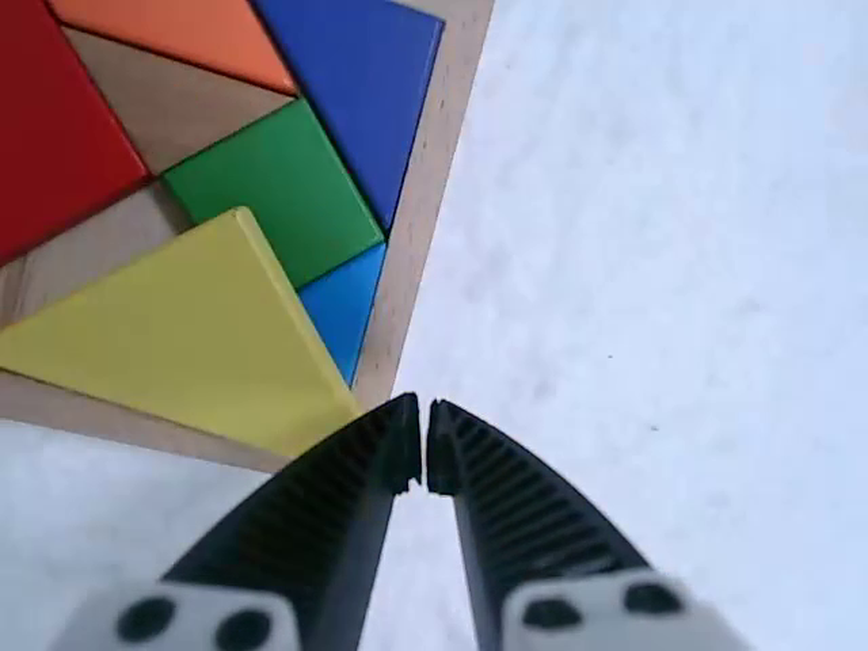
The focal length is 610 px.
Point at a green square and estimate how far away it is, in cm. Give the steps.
Position in the image: (278, 183)
Endpoints: (231, 136), (313, 279)
Span in the image = sqrt((313 - 231)**2 + (279 - 136)**2) = 165 px
Real span ~ 3.5 cm
Depth = focal length * real span / span in the image = 610 * 3.5 / 165 = 12.9 cm
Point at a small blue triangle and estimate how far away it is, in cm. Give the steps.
Position in the image: (339, 305)
Endpoints: (300, 297), (369, 314)
Span in the image = sqrt((369 - 300)**2 + (314 - 297)**2) = 71 px
Real span ~ 1.6 cm
Depth = focal length * real span / span in the image = 610 * 1.6 / 71 = 13.7 cm
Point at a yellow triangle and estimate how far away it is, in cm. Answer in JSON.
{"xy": [176, 339], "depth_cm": 13.2}
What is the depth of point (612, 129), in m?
0.149
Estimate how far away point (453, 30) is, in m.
0.136
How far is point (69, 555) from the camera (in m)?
0.148
